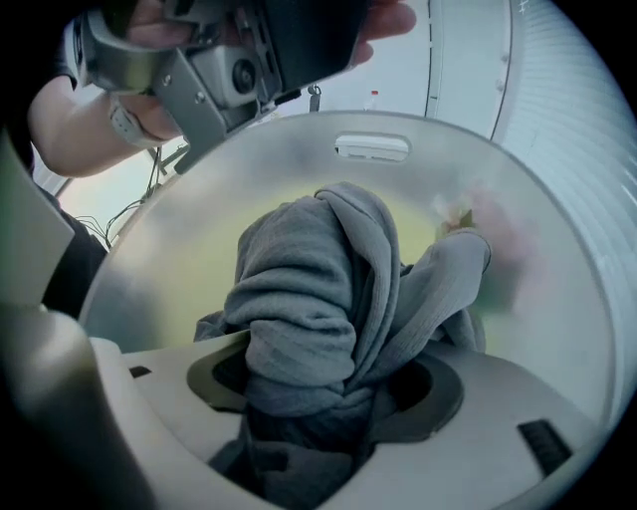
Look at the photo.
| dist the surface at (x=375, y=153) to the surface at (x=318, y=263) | 78 cm |
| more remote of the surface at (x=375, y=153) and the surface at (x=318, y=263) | the surface at (x=375, y=153) |
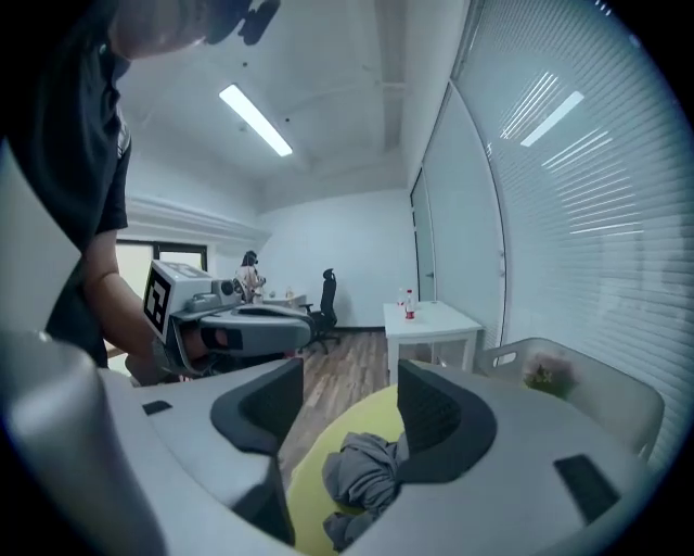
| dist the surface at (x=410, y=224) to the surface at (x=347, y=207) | 115 cm |
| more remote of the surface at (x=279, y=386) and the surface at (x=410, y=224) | the surface at (x=410, y=224) |
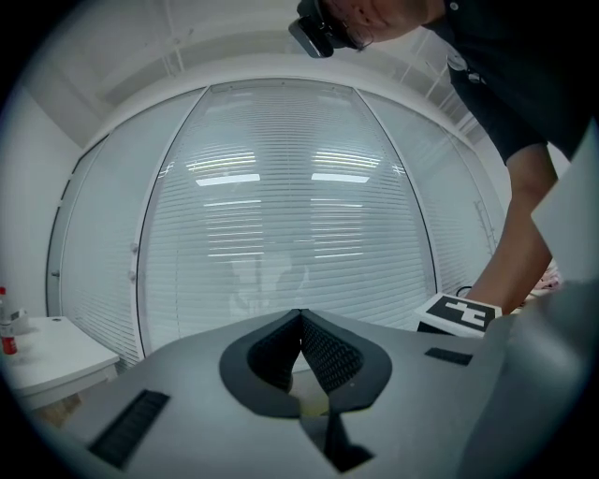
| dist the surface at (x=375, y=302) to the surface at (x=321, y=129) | 74 cm |
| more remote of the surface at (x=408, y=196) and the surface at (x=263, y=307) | the surface at (x=408, y=196) |
